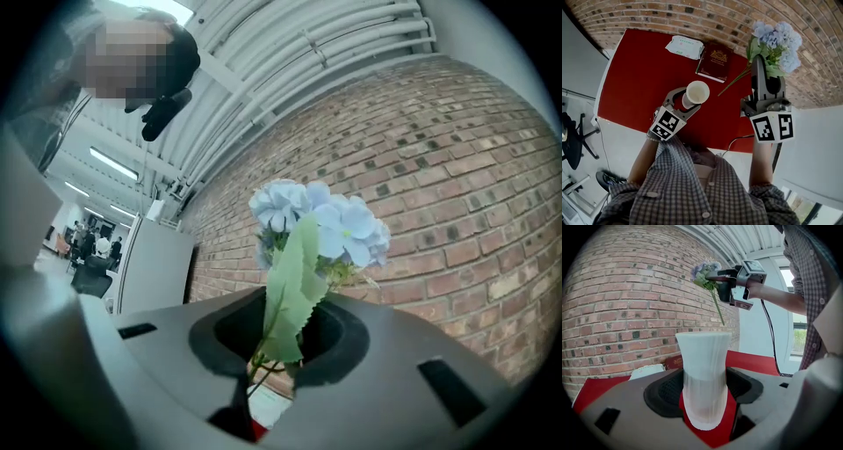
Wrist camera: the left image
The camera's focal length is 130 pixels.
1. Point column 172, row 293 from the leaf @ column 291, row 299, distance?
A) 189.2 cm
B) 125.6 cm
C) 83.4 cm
B) 125.6 cm
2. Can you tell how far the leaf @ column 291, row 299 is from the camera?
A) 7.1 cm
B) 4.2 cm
A) 7.1 cm
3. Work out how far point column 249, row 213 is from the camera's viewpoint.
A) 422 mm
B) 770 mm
B) 770 mm
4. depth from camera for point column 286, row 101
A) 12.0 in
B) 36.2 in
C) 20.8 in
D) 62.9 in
B) 36.2 in
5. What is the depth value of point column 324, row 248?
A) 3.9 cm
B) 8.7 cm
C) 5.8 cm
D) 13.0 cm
B) 8.7 cm
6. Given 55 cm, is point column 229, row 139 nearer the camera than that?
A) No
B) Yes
A) No
